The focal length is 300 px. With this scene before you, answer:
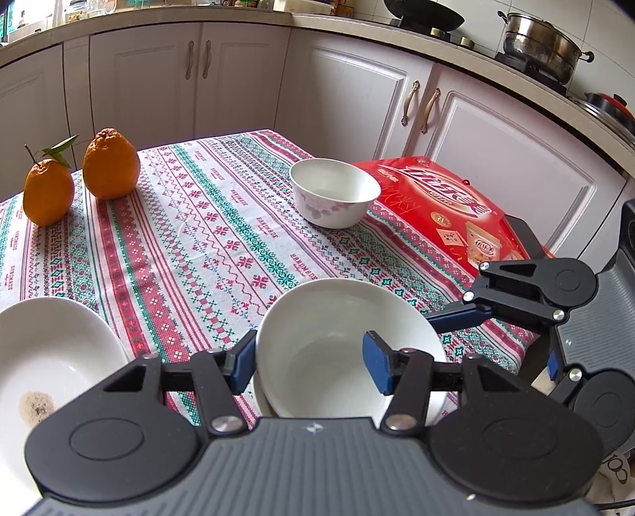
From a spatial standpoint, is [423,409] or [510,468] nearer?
[510,468]

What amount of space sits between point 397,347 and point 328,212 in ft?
0.61

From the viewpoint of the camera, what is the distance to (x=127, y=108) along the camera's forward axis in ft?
2.38

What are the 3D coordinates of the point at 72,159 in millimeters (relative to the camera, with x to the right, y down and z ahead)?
(-802, -354, 685)

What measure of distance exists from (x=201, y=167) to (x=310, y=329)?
1.150 feet

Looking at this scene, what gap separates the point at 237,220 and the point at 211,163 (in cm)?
15.8

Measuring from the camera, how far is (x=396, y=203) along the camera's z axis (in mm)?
464

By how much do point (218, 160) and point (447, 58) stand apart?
61.3 centimetres

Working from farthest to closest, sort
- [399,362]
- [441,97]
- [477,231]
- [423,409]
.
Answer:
[441,97], [477,231], [399,362], [423,409]

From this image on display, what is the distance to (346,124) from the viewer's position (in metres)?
0.93

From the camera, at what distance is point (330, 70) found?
87.4 cm

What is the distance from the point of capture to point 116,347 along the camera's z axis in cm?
16.2

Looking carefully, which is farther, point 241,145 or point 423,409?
point 241,145

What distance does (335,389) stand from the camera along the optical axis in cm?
16.1

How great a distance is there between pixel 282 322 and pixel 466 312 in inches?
4.49

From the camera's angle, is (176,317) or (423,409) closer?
(423,409)

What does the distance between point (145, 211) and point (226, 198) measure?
0.11 meters

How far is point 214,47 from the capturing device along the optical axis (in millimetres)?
777

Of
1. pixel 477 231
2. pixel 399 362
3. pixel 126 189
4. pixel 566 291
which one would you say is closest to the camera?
pixel 399 362

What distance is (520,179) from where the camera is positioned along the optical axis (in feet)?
1.96

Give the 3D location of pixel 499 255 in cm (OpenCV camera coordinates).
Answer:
(32.1, -1.9, 44.1)

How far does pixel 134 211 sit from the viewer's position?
0.31m

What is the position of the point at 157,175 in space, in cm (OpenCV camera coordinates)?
(-23.1, -13.4, 37.7)
